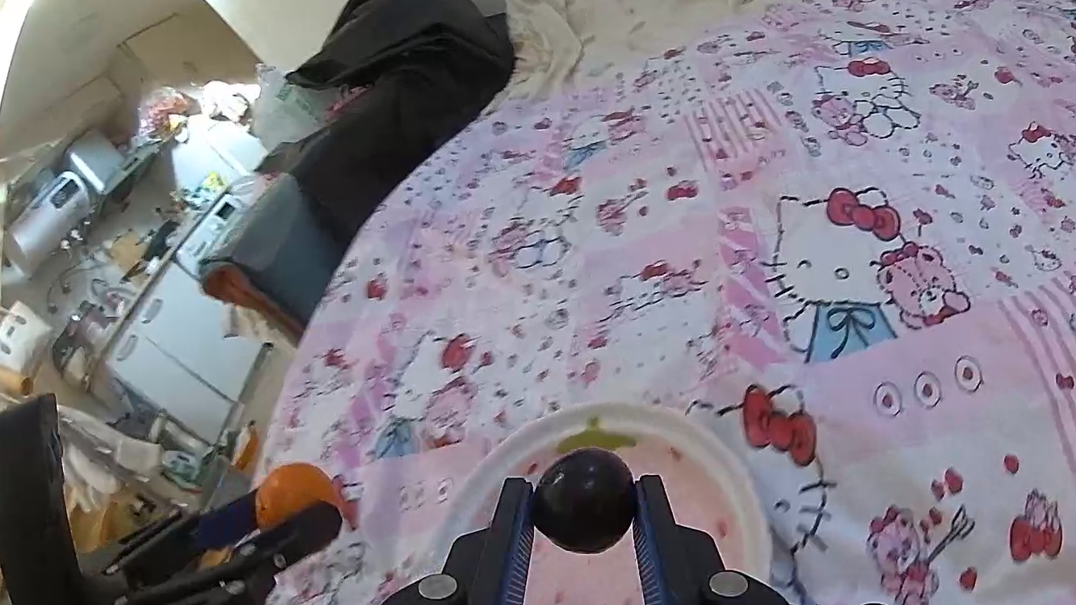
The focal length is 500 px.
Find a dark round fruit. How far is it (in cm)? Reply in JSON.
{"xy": [586, 505], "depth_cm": 11.2}
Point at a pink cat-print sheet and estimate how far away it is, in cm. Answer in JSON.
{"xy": [946, 220], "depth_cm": 22.8}
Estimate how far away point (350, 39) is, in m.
0.91
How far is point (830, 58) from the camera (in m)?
0.38
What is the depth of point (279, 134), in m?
0.93
